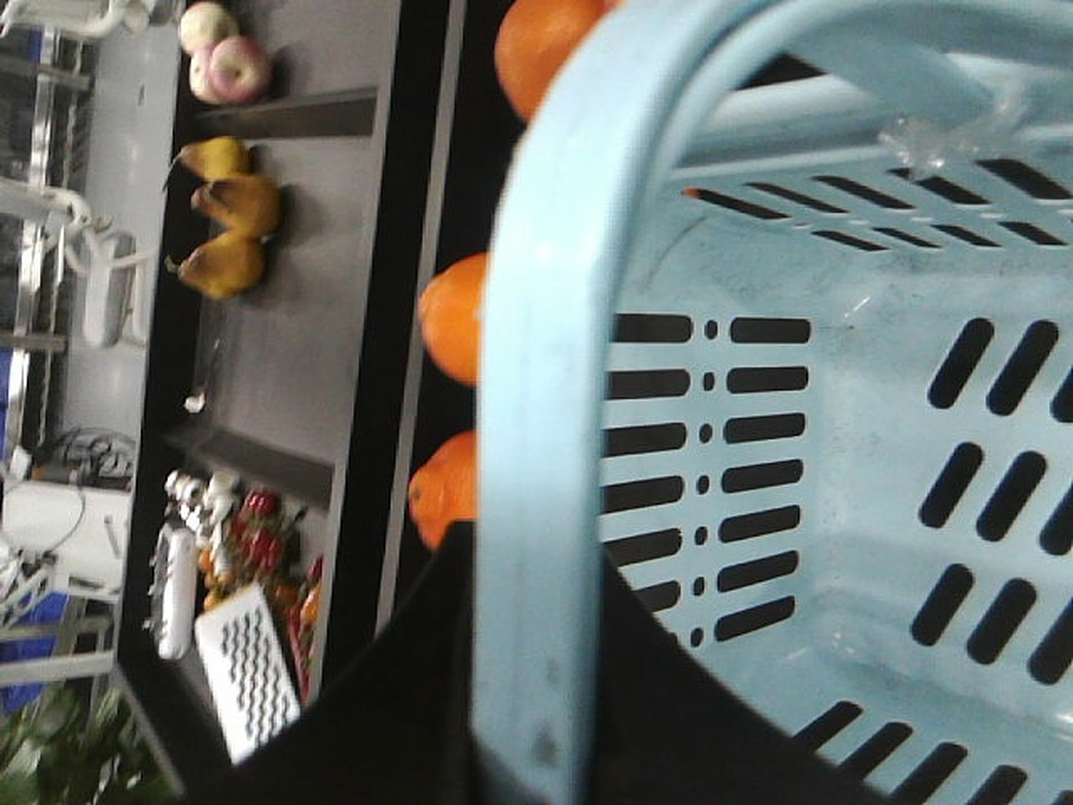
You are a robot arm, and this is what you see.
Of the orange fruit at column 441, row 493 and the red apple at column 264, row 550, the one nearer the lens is the orange fruit.
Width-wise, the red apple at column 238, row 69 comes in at 3 inches.
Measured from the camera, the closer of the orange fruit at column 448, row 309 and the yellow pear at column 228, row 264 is the orange fruit.
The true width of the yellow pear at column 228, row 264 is 3 inches.
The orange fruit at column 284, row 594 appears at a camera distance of 35 inches.
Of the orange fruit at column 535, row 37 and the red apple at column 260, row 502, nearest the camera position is the orange fruit.
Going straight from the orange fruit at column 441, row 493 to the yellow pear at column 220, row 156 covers 30 inches.
